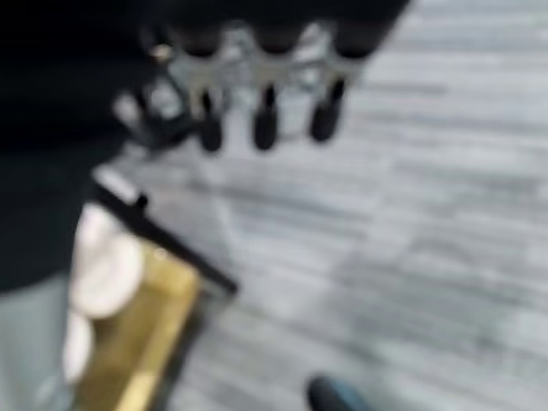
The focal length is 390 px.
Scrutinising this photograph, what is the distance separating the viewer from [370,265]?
0.701 m

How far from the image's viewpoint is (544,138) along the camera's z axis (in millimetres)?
714

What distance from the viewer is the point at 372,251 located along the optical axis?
2.335ft

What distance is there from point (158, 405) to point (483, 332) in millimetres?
562

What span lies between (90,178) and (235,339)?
0.675 meters

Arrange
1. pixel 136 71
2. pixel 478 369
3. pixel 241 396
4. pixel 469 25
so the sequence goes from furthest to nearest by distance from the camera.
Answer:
1. pixel 469 25
2. pixel 241 396
3. pixel 478 369
4. pixel 136 71

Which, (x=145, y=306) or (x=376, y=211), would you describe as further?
(x=376, y=211)

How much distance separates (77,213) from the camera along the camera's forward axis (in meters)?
0.097

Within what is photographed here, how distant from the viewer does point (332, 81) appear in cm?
14.9

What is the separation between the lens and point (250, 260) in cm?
78.5

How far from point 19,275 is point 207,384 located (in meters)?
0.671

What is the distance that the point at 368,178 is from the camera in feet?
2.577

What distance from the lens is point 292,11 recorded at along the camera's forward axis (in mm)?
94

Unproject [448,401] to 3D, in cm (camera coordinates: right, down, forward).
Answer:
(24.8, 28.1, 57.2)

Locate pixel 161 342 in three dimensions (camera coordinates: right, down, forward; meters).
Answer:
(-0.185, 0.225, 0.625)

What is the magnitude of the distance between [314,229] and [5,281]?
0.690 meters

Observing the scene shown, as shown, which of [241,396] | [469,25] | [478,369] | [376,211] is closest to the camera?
[478,369]

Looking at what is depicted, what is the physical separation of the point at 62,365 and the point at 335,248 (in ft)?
2.053

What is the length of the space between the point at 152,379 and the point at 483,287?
0.538 m

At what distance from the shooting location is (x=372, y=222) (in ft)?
2.425

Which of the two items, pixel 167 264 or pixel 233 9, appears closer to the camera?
pixel 233 9

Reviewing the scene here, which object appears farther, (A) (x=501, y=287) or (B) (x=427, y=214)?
(B) (x=427, y=214)

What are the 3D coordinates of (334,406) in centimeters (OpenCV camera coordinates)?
(8.7, 29.2, 56.9)
